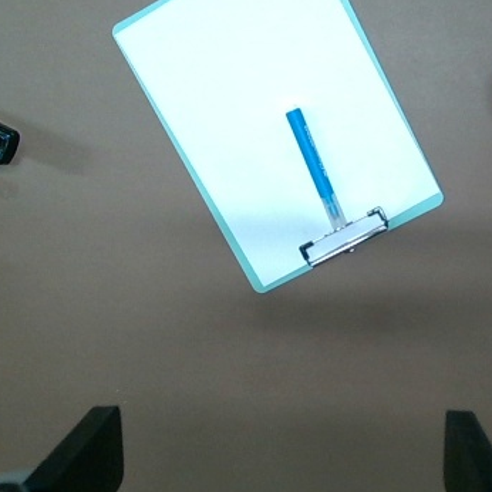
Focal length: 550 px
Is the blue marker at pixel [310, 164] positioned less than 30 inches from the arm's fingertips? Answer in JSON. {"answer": true}
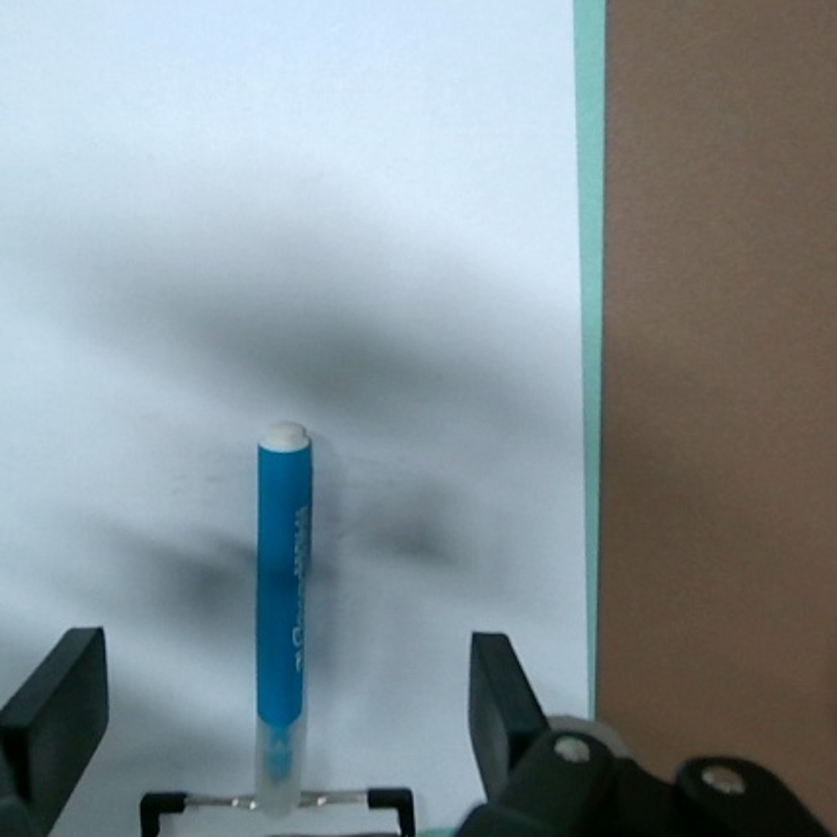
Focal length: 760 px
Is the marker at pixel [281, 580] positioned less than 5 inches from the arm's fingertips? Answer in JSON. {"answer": true}
